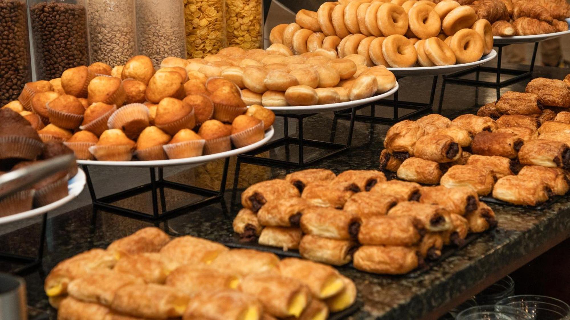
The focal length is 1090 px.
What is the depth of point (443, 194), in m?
1.541
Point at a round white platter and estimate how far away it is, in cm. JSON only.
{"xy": [184, 160], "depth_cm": 156.3}
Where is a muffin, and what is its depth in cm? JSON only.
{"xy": [113, 146], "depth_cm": 156.5}
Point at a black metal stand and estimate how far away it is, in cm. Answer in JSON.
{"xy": [154, 194], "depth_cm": 166.7}
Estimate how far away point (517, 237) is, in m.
1.558
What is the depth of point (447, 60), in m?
2.242
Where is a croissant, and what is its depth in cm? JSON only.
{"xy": [531, 27], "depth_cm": 266.7}
